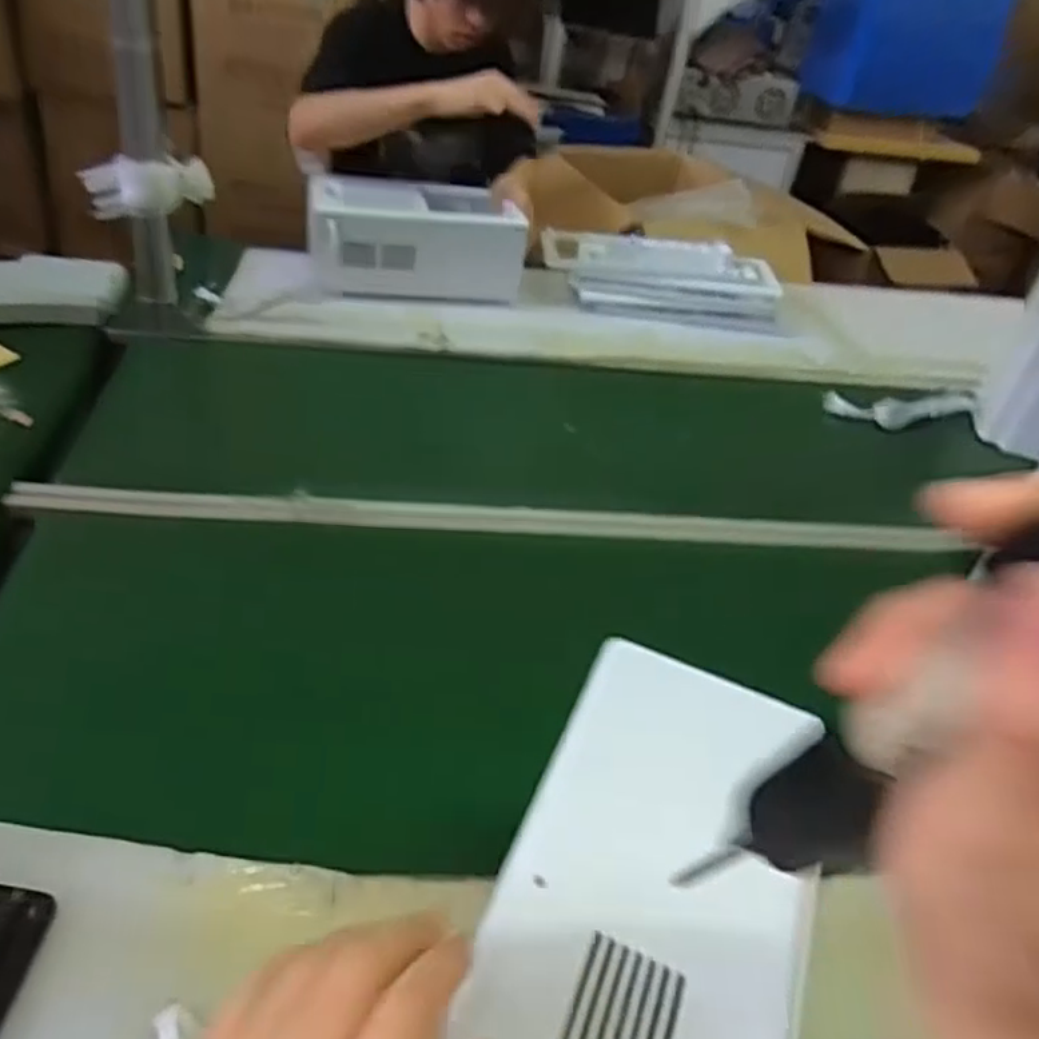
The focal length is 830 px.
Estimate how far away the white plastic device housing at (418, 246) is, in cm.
140.2
